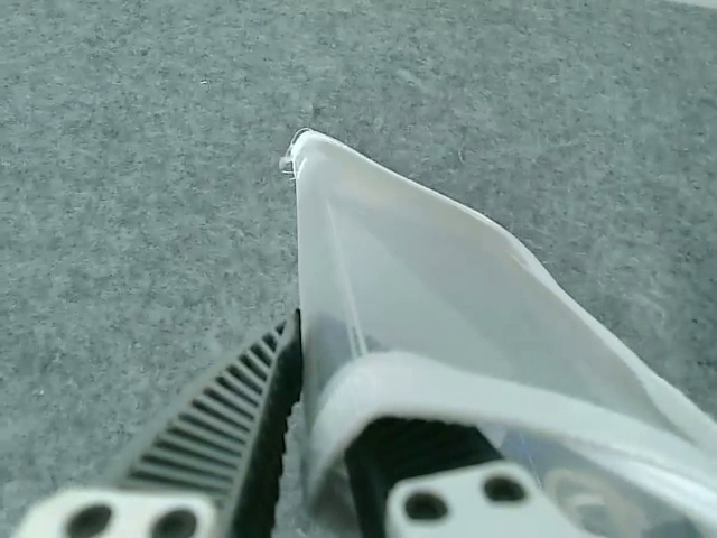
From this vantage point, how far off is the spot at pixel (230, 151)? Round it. 0.32 m
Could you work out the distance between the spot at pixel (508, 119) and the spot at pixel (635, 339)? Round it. 0.17 m
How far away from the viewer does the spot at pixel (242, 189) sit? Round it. 0.32 m
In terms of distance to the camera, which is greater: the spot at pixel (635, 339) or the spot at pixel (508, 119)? The spot at pixel (508, 119)
